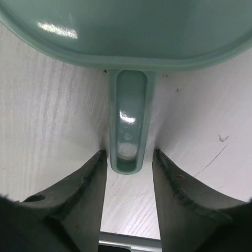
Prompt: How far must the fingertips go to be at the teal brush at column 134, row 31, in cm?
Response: 8.4

